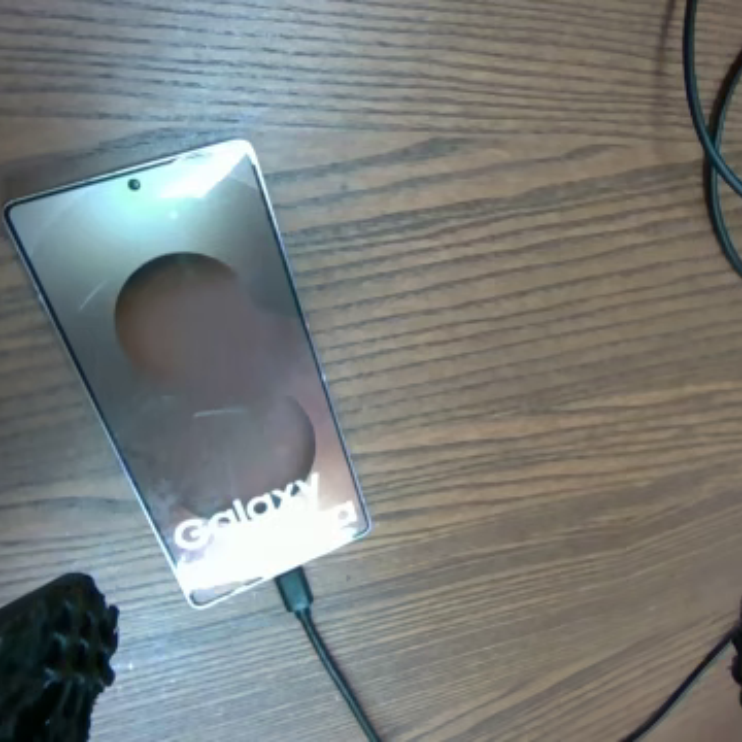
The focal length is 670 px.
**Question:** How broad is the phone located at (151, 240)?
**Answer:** It's about 7.7 cm across.

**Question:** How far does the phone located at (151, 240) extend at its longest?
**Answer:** close to 16.1 cm

